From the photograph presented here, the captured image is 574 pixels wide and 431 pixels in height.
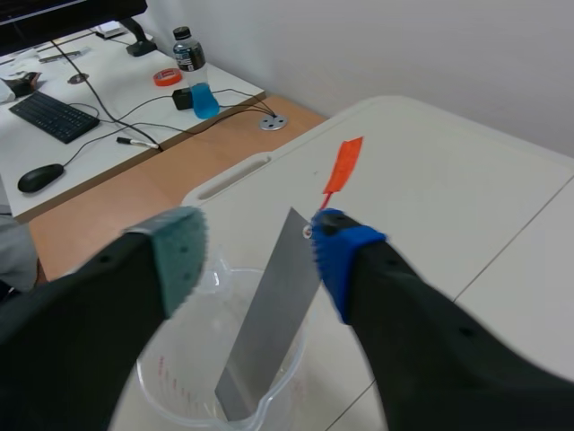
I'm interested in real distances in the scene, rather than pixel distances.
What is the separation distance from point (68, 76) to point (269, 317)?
148.3 cm

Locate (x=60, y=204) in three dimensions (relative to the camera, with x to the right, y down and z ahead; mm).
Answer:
(-537, -20, 806)

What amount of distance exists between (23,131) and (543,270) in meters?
1.29

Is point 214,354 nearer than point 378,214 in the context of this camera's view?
Yes

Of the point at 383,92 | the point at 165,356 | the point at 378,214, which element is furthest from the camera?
the point at 383,92

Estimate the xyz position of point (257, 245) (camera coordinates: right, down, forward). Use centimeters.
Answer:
(-3.4, 3.3, 35.3)

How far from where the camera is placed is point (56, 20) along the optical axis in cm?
104.4

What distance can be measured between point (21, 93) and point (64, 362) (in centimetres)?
155.4

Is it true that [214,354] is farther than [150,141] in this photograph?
No

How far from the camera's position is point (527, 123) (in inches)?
21.07

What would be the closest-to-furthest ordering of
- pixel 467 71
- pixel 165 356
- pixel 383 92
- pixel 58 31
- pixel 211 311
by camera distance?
pixel 165 356 < pixel 211 311 < pixel 467 71 < pixel 383 92 < pixel 58 31

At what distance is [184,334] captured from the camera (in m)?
0.23

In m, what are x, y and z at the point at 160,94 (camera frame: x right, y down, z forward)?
(-0.411, -0.372, 1.097)

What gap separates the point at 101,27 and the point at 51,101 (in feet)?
2.13

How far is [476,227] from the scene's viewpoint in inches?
13.20

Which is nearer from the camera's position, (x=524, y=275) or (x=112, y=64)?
(x=524, y=275)

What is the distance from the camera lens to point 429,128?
0.45 meters

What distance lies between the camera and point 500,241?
32.1 centimetres

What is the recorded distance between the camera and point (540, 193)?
0.35 m

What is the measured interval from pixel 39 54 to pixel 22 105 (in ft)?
1.78

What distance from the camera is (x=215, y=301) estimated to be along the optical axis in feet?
0.78

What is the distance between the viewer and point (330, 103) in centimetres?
86.6

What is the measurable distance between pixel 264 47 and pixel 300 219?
871 millimetres
